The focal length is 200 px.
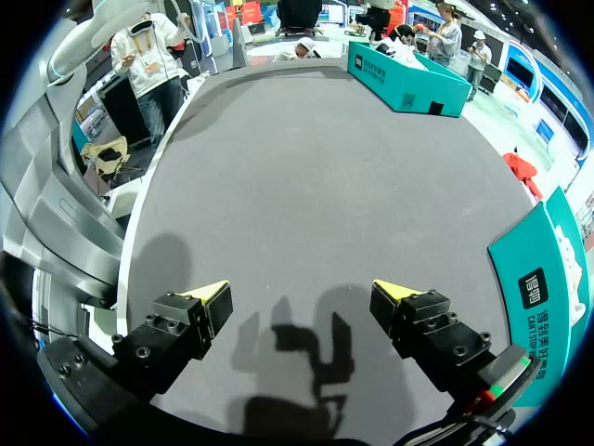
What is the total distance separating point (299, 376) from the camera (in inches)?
6.47

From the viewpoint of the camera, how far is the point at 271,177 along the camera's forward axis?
0.318 meters

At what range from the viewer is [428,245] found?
23.6cm

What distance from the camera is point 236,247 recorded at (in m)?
0.255

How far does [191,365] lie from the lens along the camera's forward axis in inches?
6.56

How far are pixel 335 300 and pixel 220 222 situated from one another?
0.194m

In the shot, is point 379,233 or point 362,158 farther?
point 362,158

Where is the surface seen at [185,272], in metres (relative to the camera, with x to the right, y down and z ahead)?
(-0.162, 0.083, 0.238)

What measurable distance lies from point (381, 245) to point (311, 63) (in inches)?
33.92

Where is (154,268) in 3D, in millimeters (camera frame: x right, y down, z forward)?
(-228, 86, 241)

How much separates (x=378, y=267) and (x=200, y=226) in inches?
10.32

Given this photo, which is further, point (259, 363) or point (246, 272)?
point (246, 272)

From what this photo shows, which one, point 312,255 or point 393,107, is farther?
point 393,107

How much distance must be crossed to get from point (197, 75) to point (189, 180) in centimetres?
243.1

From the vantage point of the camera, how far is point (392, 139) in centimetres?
36.3

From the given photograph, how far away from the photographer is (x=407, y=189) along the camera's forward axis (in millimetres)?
291

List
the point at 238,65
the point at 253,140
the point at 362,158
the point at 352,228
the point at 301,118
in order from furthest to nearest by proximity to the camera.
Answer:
the point at 238,65 > the point at 301,118 > the point at 253,140 > the point at 362,158 > the point at 352,228

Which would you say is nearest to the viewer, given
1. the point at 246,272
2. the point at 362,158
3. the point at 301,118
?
the point at 246,272

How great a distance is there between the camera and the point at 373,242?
0.247 meters

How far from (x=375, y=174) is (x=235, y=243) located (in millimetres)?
248

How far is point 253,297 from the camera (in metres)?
0.219

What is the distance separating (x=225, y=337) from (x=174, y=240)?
6.73 inches

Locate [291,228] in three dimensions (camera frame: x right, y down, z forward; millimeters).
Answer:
(-10, 18, 266)
